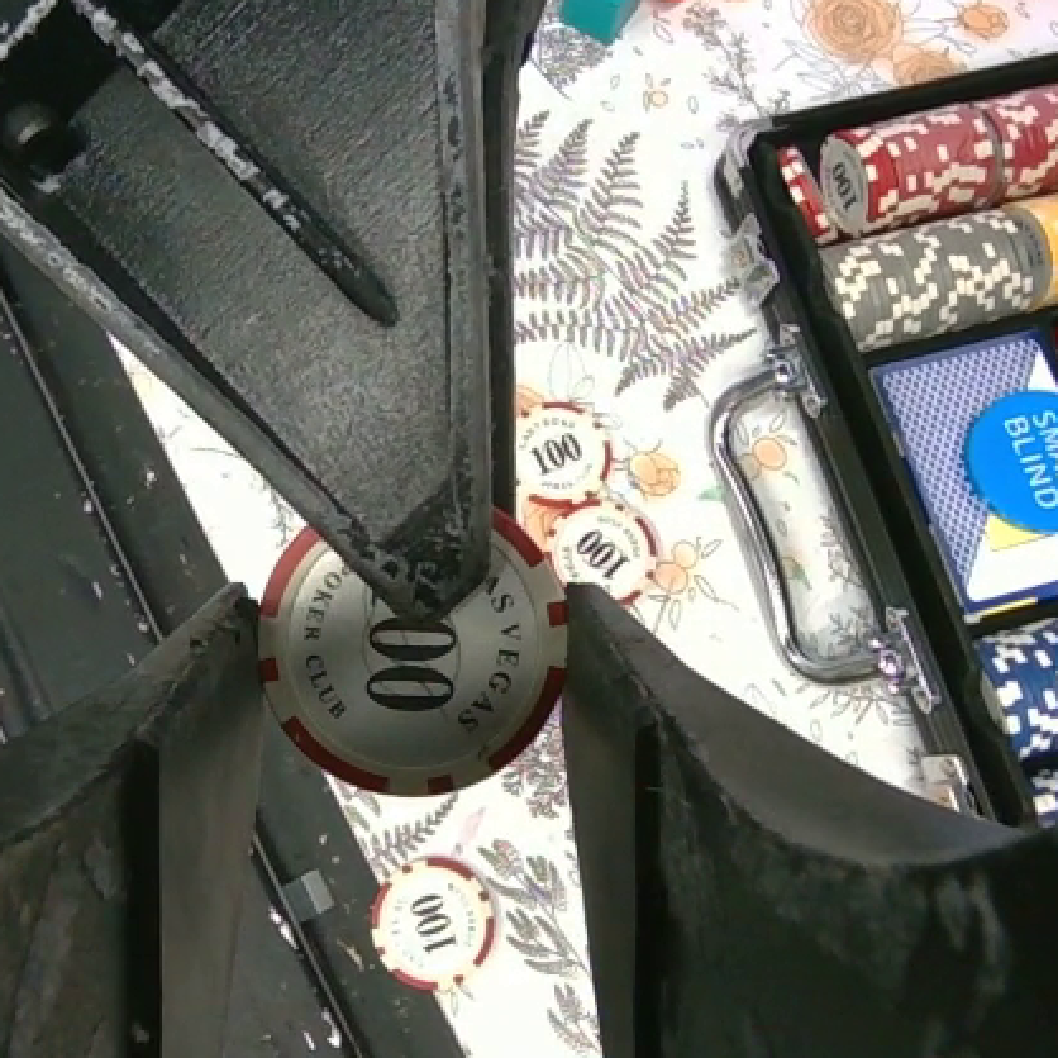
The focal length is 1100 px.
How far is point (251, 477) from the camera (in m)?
0.404
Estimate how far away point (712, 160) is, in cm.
44.1
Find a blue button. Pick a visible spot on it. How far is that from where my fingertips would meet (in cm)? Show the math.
Where the fingertips would meet: at (412, 605), depth ≈ 14.9 cm
Blue button: at (1044, 459), depth ≈ 36.7 cm
Forward = object depth - fingertip depth = 36.7 - 14.9 = 21.8 cm
Right of the fingertips ≈ 21.2 cm
Down from the fingertips ≈ -2.2 cm
Total distance = sqrt(forward^2 + right^2 + down^2) = sqrt(21.8^2 + 21.2^2 + (-2.2)^2) = 30.5 cm
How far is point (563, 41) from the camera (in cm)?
45.9
